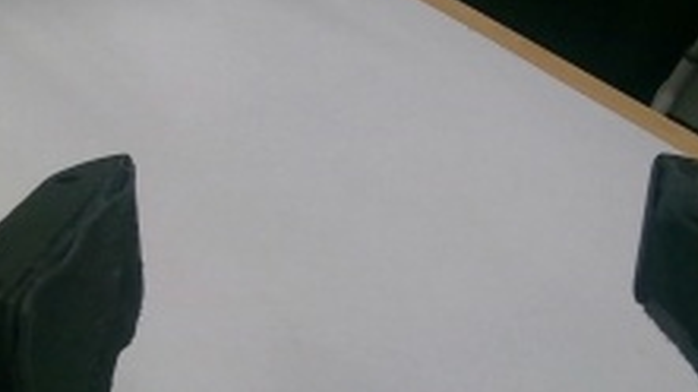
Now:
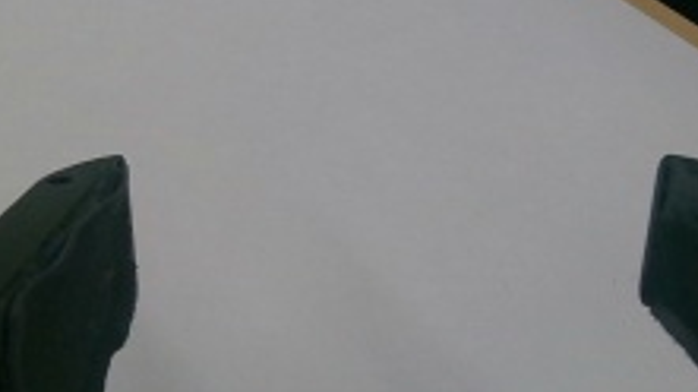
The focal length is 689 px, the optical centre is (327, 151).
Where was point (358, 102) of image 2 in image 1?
[282, 170]
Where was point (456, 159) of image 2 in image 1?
[373, 216]
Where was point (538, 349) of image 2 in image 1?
[451, 380]
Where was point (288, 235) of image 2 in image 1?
[222, 295]
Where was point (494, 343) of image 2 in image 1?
[411, 377]
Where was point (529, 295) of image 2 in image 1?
[441, 333]
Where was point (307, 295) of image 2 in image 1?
[241, 348]
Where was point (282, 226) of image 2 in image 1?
[216, 287]
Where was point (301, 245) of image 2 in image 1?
[234, 303]
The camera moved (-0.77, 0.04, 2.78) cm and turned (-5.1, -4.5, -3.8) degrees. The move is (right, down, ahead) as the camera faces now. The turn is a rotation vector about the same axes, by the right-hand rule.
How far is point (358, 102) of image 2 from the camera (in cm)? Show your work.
In image 1: (282, 170)
Lens distortion: small
Corrected for the turn = (282, 170) rotated by (5.1, 4.5, 3.8) degrees = (337, 107)
Parallax in x = 337 - 358 = -21 px
Pixels from centre = 337 - 327 = 10 px
Depth = (focal length × move right - pixels from centre × move ahead) / parallax = (689 × (-0.77) - 10 × 2.78) / (-21) = (-530.53 - 27.8) / (-21) = -558.33 / (-21) = 26.6 cm
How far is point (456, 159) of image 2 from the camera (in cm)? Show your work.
In image 1: (373, 216)
Lens distortion: small
Corrected for the turn = (373, 216) rotated by (5.1, 4.5, 3.8) degrees = (425, 159)
Parallax in x = 425 - 456 = -31 px
Pixels from centre = 425 - 327 = 98 px
Depth = (focal length × move right - pixels from centre × move ahead) / parallax = (689 × (-0.77) - 98 × 2.78) / (-31) = (-530.53 - 272.44) / (-31) = -802.97 / (-31) = 25.9 cm
